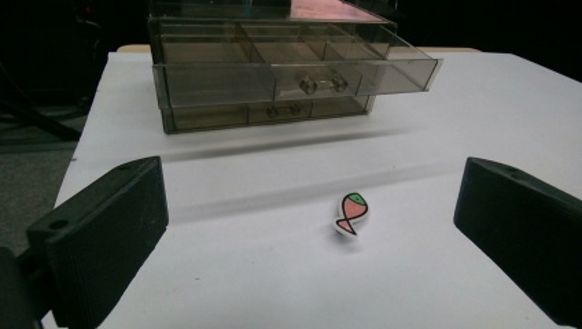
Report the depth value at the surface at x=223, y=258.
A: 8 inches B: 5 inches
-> A
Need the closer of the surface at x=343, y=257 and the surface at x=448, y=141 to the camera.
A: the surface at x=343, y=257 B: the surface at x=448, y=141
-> A
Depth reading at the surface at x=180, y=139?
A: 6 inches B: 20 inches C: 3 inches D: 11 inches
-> D
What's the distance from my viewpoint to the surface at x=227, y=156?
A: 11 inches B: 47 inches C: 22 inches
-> A
